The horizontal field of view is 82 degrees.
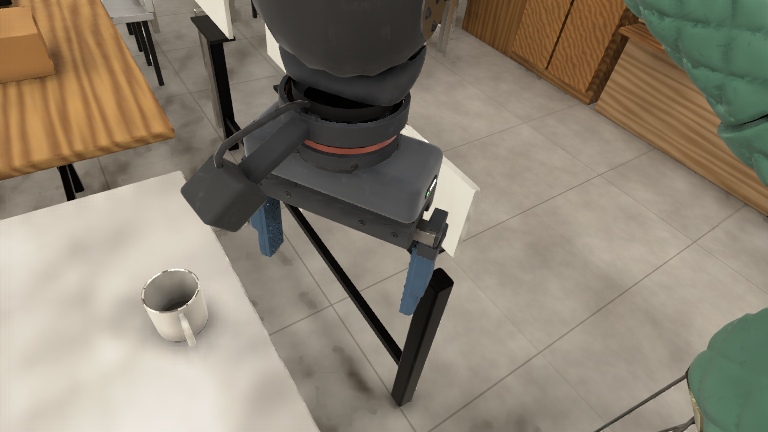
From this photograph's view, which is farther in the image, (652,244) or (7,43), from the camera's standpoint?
(652,244)

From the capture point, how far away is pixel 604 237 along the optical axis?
2.246 meters

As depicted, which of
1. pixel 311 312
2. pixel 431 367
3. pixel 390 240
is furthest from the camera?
pixel 311 312

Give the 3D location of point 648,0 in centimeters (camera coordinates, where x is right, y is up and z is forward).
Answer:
(30.6, 24.9, 51.2)

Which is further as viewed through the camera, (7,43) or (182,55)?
(182,55)

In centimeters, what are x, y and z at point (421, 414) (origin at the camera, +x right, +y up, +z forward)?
(12.9, -68.5, 152.8)

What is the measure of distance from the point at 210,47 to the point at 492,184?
5.149 ft

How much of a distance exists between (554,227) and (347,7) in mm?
2280

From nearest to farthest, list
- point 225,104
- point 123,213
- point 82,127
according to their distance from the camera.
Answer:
1. point 123,213
2. point 82,127
3. point 225,104

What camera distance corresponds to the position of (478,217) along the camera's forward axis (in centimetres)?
225.2

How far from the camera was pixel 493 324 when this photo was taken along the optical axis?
181.4 cm

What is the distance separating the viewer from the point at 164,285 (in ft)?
2.539

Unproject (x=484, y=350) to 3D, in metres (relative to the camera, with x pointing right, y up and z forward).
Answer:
(0.392, -0.525, 1.727)

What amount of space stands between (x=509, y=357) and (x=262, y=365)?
122.0 cm

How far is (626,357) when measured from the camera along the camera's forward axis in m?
1.771

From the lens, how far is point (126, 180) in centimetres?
217.5

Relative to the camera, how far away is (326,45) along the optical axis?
0.176m

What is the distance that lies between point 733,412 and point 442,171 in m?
0.582

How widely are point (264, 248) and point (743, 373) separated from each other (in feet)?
1.927

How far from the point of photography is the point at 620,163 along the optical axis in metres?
2.725

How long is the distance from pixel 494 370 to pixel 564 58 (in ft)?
7.906

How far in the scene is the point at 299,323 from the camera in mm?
1725

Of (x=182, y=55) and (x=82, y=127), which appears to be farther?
(x=182, y=55)
